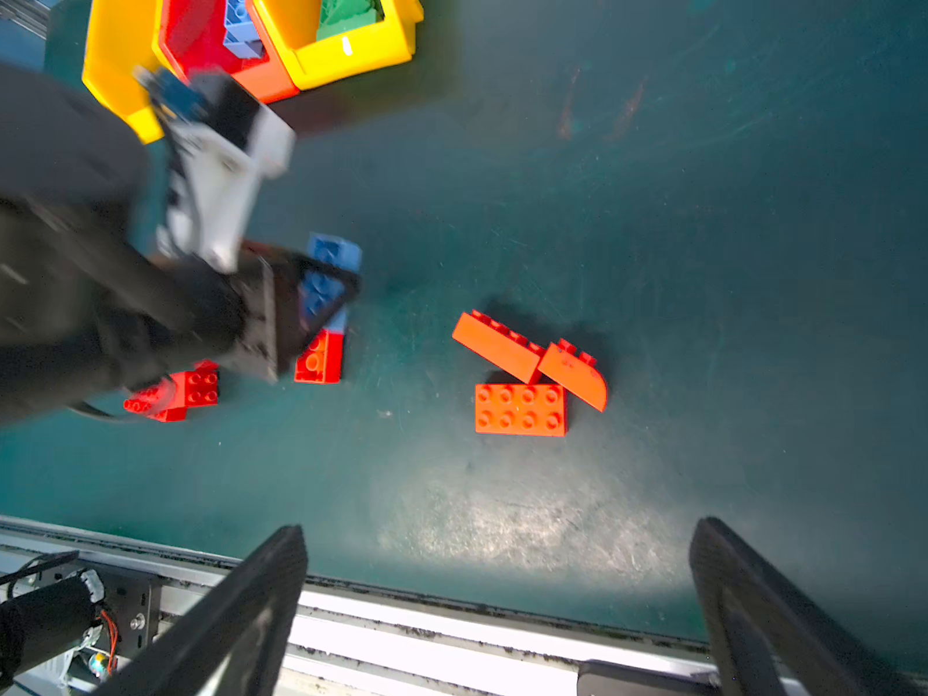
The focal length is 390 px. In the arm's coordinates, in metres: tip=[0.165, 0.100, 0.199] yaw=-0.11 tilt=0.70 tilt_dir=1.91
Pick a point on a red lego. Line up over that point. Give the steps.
Red lego: at (525, 410)
Where the gripper would land: (572, 444)
Error right in the picture ≈ -0.028 m
Error up in the picture ≈ 0.022 m
Picture right, in the arm's axes = (cos(yaw), sin(yaw)) = (cos(-0.11), sin(-0.11)) = (0.994, -0.110)
Picture up, in the arm's axes = (-sin(yaw), cos(yaw)) = (0.110, 0.994)
Move = error right × picture right + error up × picture up = -0.028 × (0.994, -0.110) + 0.022 × (0.110, 0.994) = (-0.025, 0.025) m
Goal = tip + move = (0.165, 0.100) + (-0.025, 0.025) = (0.140, 0.125) m
Distance to move = √((-0.025)² + 0.025²) = 0.035 m
Already lined up (within 0.02 m)? 0.035 ≥ 0.02, so no
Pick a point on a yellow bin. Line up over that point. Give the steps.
Yellow bin: at (371, 47)
Where the gripper would land: (572, 444)
Error right in the picture ≈ -0.150 m
Error up in the picture ≈ 0.301 m
Picture right, in the arm's axes = (cos(yaw), sin(yaw)) = (cos(-0.11), sin(-0.11)) = (0.994, -0.110)
Picture up, in the arm's axes = (-sin(yaw), cos(yaw)) = (0.110, 0.994)
Move = error right × picture right + error up × picture up = -0.150 × (0.994, -0.110) + 0.301 × (0.110, 0.994) = (-0.116, 0.316) m
Goal = tip + move = (0.165, 0.100) + (-0.116, 0.316) = (0.049, 0.416) m
Distance to move = √((-0.116)² + 0.316²) = 0.337 m
Already lined up (within 0.02 m)? 0.337 ≥ 0.02, so no
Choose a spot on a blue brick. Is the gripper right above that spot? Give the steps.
Blue brick: at (328, 248)
Where the gripper would land: (572, 444)
Error right in the picture ≈ -0.171 m
Error up in the picture ≈ 0.135 m
Picture right, in the arm's axes = (cos(yaw), sin(yaw)) = (cos(-0.11), sin(-0.11)) = (0.994, -0.110)
Picture up, in the arm's axes = (-sin(yaw), cos(yaw)) = (0.110, 0.994)
Move = error right × picture right + error up × picture up = -0.171 × (0.994, -0.110) + 0.135 × (0.110, 0.994) = (-0.155, 0.153) m
Goal = tip + move = (0.165, 0.100) + (-0.155, 0.153) = (0.010, 0.253) m
Distance to move = √((-0.155)² + 0.153²) = 0.218 m
Lined up (within 0.02 m)? 0.218 ≥ 0.02, so no
